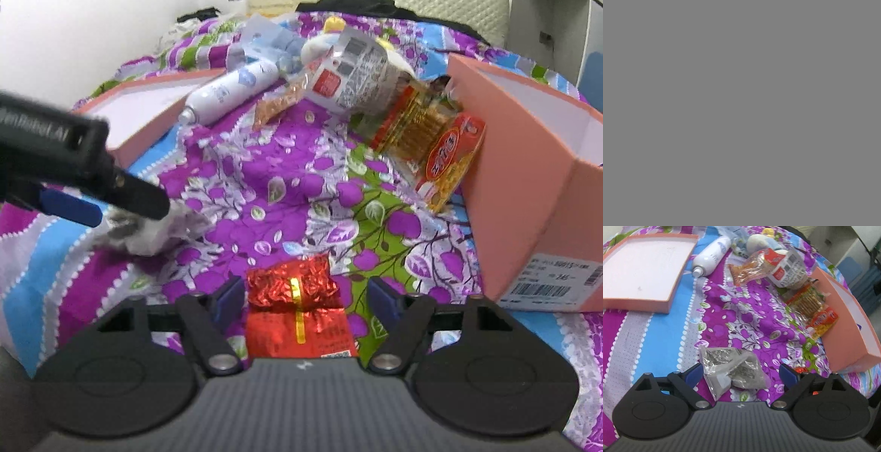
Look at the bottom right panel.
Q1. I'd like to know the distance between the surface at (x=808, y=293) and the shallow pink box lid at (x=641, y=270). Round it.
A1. ~46 centimeters

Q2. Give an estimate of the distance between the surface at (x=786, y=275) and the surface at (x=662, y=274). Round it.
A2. ~31 centimeters

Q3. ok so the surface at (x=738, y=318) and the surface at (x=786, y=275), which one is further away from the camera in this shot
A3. the surface at (x=786, y=275)

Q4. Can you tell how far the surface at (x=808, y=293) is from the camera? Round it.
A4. ~33 centimeters

